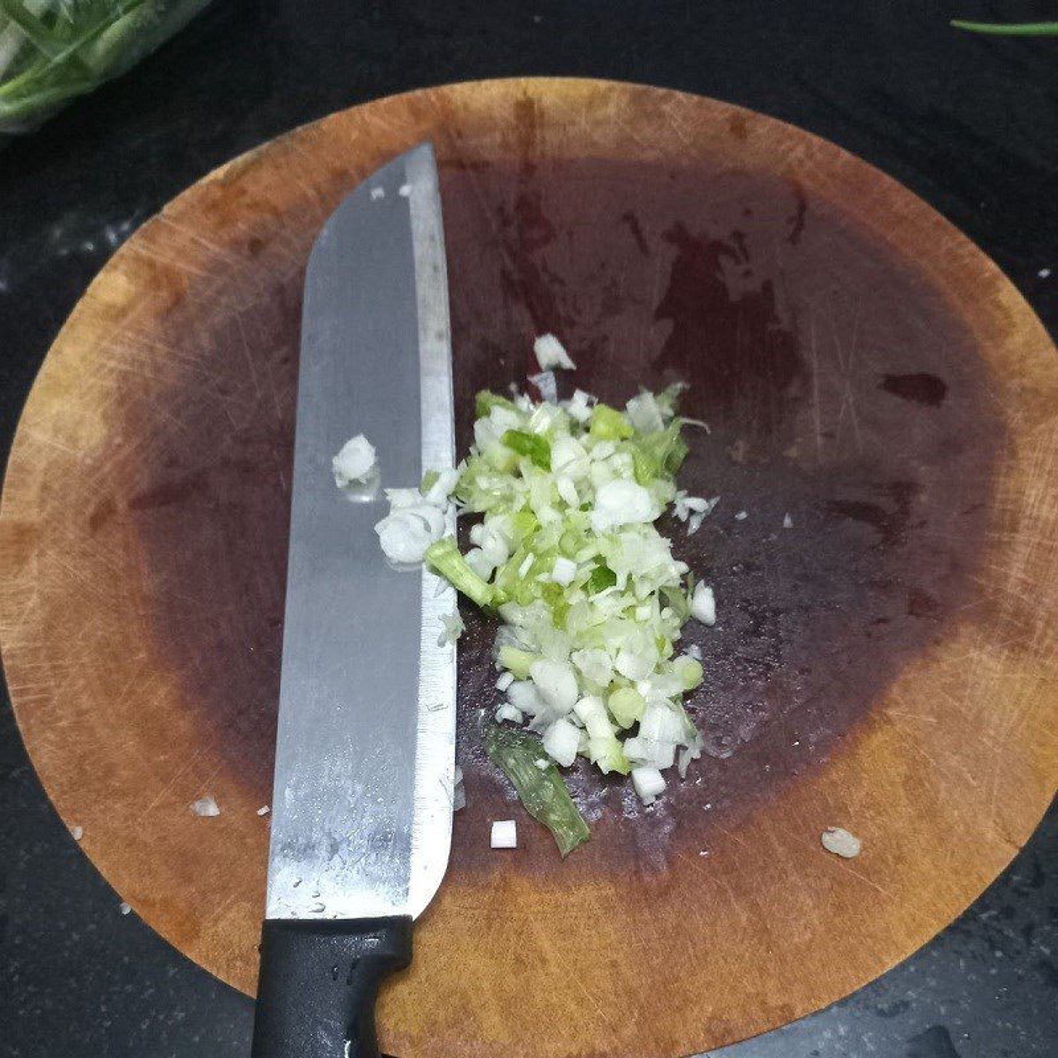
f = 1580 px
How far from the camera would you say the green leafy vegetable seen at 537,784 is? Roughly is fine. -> 39 centimeters
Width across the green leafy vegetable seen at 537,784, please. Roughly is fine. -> 1 centimeter
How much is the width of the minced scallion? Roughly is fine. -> 6 centimeters
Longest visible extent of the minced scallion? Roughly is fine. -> 11 centimeters
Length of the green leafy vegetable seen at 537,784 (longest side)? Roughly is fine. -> 4 centimeters
